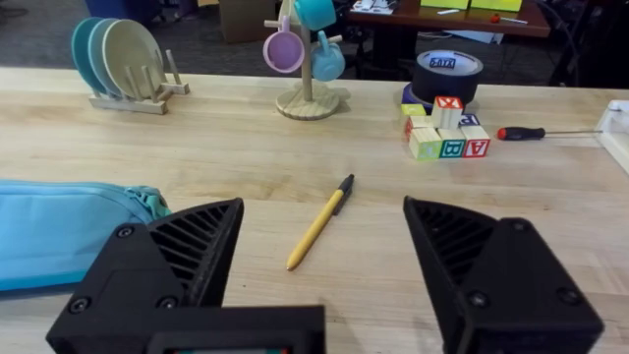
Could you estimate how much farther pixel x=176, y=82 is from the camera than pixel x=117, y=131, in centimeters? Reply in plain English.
My estimate is 7.9 centimetres.
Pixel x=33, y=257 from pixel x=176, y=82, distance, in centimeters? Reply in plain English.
Looks like 36.8 centimetres.
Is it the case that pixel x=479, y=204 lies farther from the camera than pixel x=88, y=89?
No
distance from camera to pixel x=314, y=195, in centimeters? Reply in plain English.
Somewhere near 41.3 centimetres.
